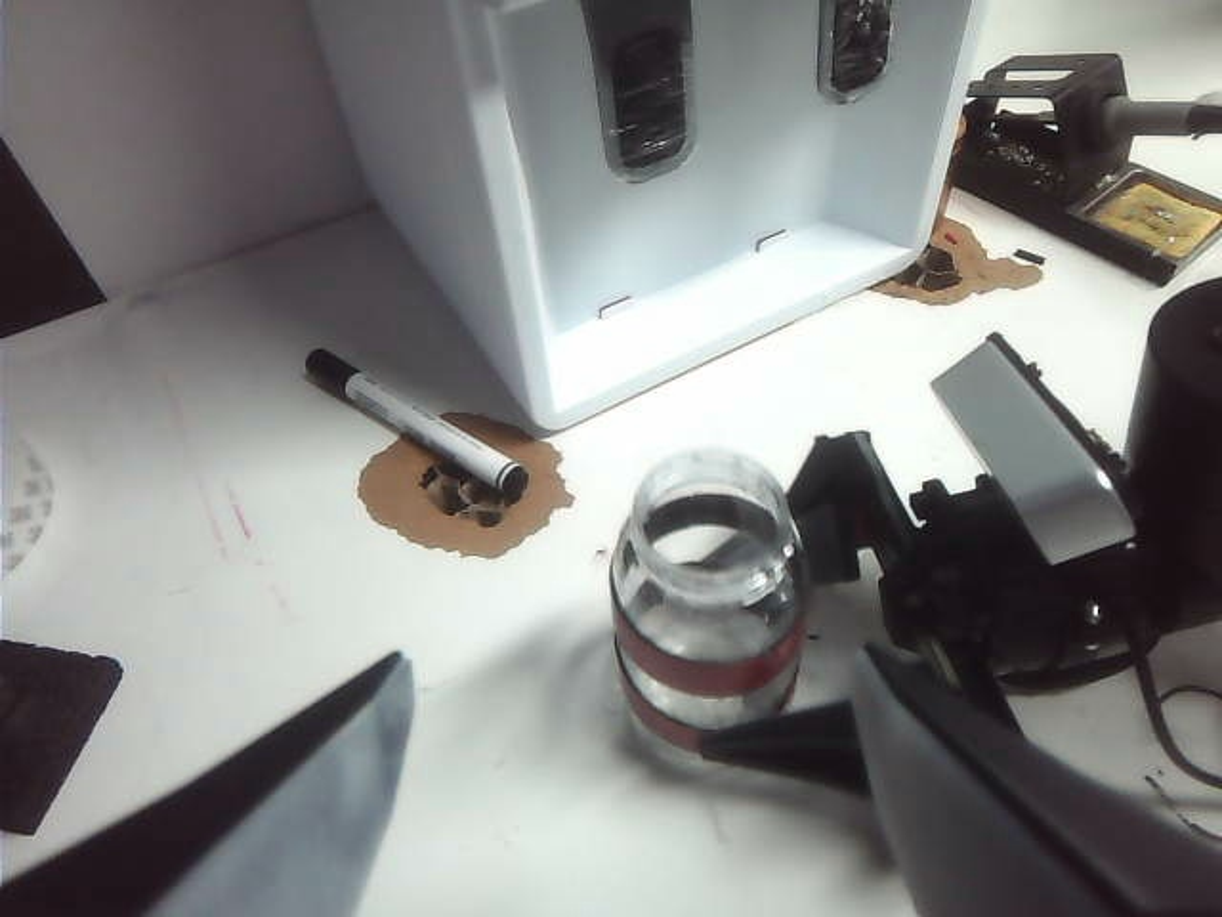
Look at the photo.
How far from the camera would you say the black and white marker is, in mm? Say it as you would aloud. four hundred twenty-three millimetres
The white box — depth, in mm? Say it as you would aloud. three hundred nineteen millimetres
